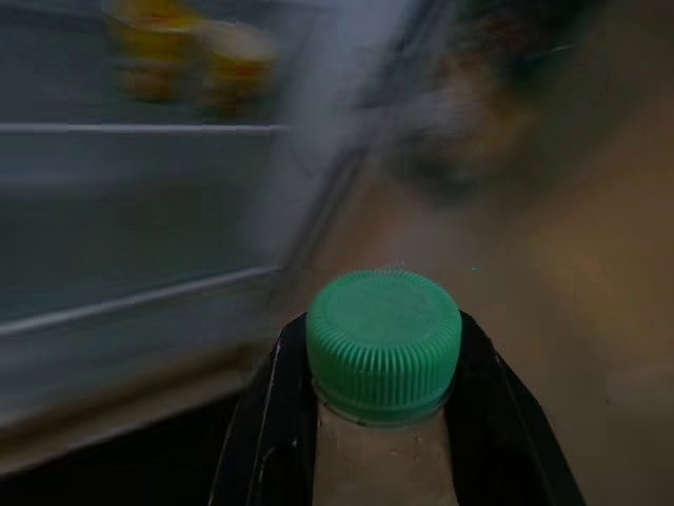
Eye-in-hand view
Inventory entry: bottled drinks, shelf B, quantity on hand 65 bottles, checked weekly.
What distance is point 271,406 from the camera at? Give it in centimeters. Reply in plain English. Close to 7.2 centimeters.
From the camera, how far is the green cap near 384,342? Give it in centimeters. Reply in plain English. It's about 7.2 centimeters away.
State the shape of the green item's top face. Round
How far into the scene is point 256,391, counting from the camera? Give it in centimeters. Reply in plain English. Looks like 7.6 centimeters.
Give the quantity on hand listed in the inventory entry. 65 bottles
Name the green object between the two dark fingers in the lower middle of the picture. A bottle cap
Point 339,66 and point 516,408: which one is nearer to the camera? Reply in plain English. Point 516,408 is closer to the camera.
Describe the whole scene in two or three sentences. A gripper with dark fingers holds a bottle with a ribbed green cap. Behind it, blurred shelves hold yellow containers at the upper left, and a brownish surface fills the right side. The picture is dim and the background is smeared by motion.
